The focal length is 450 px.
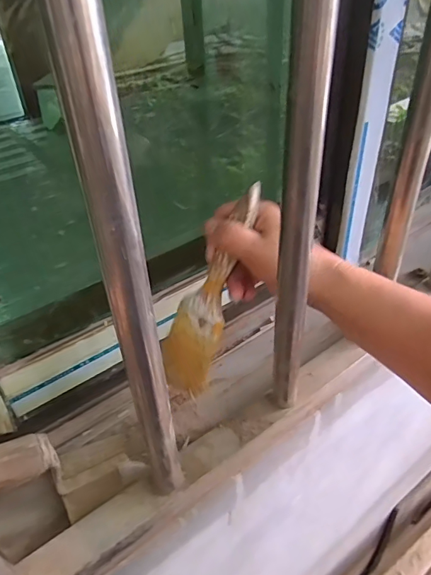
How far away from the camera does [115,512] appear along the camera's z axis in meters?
0.32

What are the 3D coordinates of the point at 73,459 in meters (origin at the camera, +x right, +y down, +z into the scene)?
(-0.122, 0.147, 0.383)

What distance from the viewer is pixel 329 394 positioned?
42.5 centimetres

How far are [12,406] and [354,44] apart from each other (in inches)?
17.60

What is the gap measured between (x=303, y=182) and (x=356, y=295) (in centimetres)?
10.5

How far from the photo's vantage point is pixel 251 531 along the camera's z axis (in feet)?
1.55

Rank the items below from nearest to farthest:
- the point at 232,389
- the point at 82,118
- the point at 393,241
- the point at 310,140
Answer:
the point at 82,118 < the point at 310,140 < the point at 393,241 < the point at 232,389

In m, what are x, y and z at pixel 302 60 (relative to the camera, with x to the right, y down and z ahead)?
(0.043, -0.112, 0.220)

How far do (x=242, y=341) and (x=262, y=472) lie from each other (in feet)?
0.44

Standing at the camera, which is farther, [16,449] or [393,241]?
[393,241]

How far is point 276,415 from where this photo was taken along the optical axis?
1.256 ft

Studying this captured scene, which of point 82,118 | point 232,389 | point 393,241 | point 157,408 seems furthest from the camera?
point 232,389

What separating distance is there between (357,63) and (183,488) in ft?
1.32

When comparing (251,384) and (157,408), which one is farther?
(251,384)

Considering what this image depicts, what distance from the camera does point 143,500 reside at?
330 millimetres

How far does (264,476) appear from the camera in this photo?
41.6cm

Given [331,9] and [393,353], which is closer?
[331,9]

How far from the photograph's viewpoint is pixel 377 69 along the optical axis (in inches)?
16.31

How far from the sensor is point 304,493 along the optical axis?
527 mm

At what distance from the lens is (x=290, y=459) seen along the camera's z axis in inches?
17.26

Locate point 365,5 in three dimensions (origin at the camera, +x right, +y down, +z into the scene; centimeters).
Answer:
(13.1, -24.5, 38.9)

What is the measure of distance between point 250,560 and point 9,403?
0.34 metres

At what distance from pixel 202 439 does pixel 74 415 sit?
0.13 meters
